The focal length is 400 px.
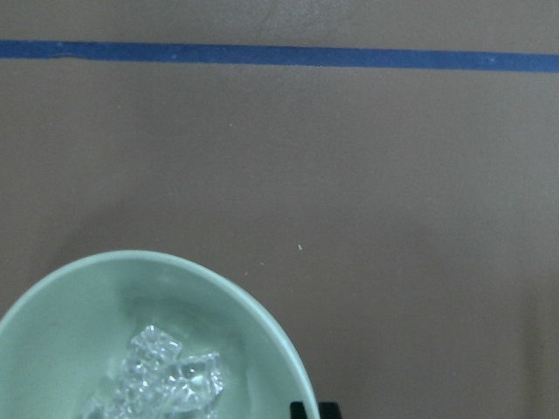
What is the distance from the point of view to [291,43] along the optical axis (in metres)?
0.21

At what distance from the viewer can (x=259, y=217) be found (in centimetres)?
21.0

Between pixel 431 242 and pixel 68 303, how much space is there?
0.18m

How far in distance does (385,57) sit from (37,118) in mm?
186

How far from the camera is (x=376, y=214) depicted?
0.696 feet

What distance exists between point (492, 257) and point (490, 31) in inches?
4.79

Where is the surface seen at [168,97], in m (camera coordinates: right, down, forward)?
(-0.059, -0.058, 0.212)

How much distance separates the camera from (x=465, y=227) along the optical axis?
8.39 inches

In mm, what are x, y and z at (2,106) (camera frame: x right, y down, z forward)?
(-145, -53, 209)

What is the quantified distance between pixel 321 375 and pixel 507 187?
5.48 inches

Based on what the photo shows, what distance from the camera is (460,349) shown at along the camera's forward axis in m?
0.21

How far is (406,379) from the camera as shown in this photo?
0.21m

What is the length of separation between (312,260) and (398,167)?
0.07 metres

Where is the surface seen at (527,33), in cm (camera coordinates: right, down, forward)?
(13.4, -9.5, 21.9)

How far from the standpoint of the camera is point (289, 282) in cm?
20.9

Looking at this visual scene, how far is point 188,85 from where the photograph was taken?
212mm

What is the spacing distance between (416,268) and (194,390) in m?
0.13

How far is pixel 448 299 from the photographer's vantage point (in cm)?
21.1
